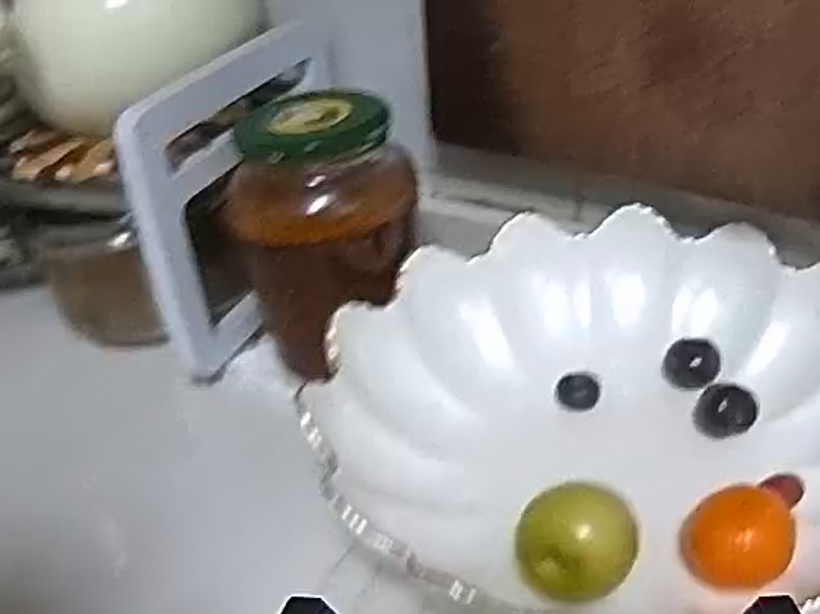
After a 90-degree counterclockwise rotation of the image, is the orange at column 740, row 531 positioned above or below the green fruit at column 578, row 531?
Answer:
above
Putting the orange at column 740, row 531 into the spot the green fruit at column 578, row 531 currently occupies means moving it which way in the image, right or left?
Answer:
left
